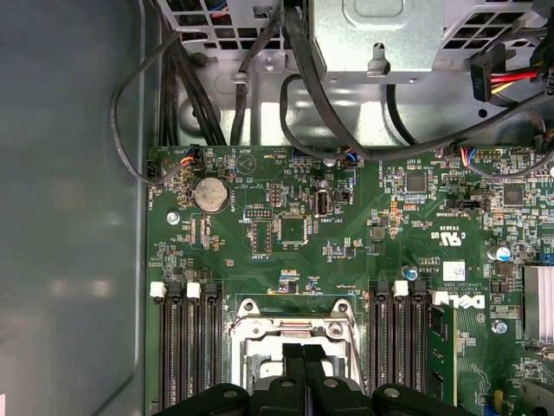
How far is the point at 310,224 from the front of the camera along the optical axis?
0.206 meters

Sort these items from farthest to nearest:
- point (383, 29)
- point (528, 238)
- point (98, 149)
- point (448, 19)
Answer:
point (528, 238) → point (448, 19) → point (98, 149) → point (383, 29)

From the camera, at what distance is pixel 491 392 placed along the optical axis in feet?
0.657

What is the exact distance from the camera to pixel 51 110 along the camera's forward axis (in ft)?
0.417

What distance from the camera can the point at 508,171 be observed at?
205 mm

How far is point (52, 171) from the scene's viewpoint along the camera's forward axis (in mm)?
128

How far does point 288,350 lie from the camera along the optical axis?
0.139 m

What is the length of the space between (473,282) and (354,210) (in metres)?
0.083

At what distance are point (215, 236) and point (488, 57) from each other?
17.2 cm

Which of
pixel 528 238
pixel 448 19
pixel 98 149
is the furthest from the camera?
pixel 528 238

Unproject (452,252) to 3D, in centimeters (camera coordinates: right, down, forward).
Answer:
(10.5, 2.4, 20.4)

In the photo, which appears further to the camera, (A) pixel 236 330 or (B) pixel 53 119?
(A) pixel 236 330

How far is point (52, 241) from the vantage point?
12.8 centimetres

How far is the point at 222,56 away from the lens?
225mm

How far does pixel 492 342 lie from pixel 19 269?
23.8cm

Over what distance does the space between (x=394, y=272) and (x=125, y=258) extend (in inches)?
6.10

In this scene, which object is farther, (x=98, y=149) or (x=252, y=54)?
(x=252, y=54)

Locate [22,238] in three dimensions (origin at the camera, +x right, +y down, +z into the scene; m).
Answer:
(-0.085, 0.009, 0.113)

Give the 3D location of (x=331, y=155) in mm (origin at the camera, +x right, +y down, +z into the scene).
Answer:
(31, -33, 197)

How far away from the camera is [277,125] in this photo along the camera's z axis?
0.732 feet

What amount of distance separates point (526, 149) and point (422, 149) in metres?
0.066

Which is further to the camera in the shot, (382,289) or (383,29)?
(382,289)

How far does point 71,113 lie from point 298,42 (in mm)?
97
